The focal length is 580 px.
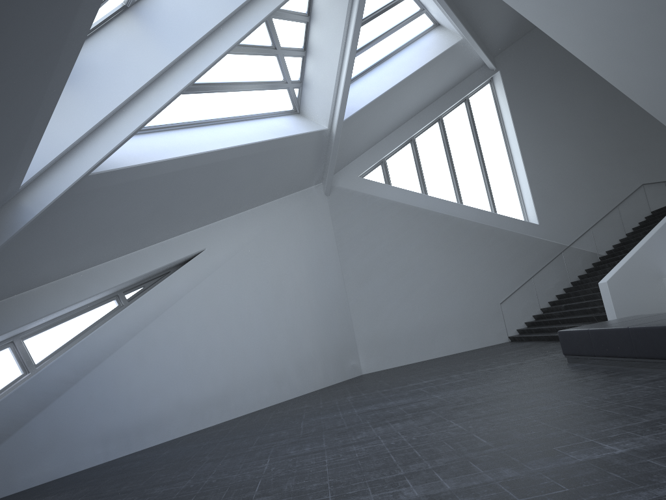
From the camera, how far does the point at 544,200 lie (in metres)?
20.6

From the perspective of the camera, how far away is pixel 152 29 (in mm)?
9017

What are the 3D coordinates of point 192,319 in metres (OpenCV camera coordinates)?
(-2.82, 1.41, 11.60)

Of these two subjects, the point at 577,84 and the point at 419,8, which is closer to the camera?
the point at 419,8

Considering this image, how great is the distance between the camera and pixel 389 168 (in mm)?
19632

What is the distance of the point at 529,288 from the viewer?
19621 millimetres

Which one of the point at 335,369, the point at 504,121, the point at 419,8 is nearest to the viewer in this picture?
the point at 335,369

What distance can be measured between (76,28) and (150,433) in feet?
24.9

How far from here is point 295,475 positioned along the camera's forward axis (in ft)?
18.1

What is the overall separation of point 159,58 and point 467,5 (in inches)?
464

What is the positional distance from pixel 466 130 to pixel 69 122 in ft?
51.1

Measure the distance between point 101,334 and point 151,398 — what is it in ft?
4.84

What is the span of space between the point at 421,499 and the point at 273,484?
1.81 metres

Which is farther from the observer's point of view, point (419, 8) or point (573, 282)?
point (573, 282)

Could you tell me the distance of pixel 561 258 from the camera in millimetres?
20275

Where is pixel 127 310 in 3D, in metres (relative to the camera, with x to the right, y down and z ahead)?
(-3.69, 1.08, 10.38)

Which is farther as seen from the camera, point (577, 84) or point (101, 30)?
point (577, 84)

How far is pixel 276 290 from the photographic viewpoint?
566 inches

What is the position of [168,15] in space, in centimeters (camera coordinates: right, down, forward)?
(-261, -373, 918)

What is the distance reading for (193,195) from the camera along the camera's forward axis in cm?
1192

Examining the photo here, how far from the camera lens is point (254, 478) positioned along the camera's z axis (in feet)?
18.8

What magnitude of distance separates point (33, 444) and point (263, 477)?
4385 millimetres

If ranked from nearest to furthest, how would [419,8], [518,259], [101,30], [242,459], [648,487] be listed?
1. [648,487]
2. [242,459]
3. [101,30]
4. [419,8]
5. [518,259]
